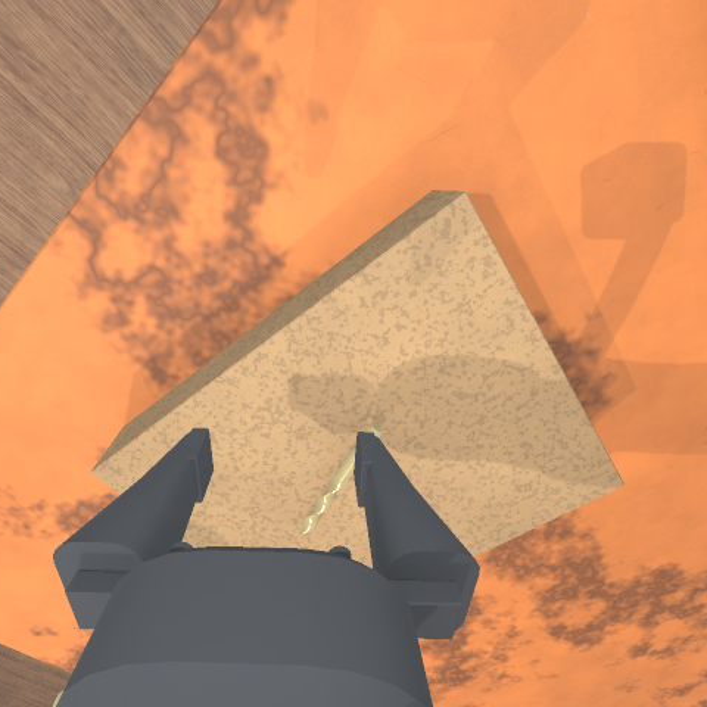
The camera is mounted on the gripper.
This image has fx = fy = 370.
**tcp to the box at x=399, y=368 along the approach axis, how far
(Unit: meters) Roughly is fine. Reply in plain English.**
The remaining forward travel before the fingers are even with the box at x=399, y=368 is 0.06m.

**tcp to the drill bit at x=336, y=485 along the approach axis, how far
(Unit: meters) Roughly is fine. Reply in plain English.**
The remaining forward travel before the fingers are even with the drill bit at x=336, y=485 is 0.05m.

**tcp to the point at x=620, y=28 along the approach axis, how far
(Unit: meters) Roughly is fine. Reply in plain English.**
The remaining forward travel before the fingers are even with the point at x=620, y=28 is 0.11m.

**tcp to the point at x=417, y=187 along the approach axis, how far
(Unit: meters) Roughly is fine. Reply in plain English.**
The remaining forward travel before the fingers are even with the point at x=417, y=187 is 0.11m.

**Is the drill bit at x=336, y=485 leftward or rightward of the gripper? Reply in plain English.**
Measured against the claw, the drill bit at x=336, y=485 lies right.

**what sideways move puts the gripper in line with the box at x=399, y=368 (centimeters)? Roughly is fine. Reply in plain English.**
Measured sideways from the fingers, the position of the box at x=399, y=368 is 6cm right.

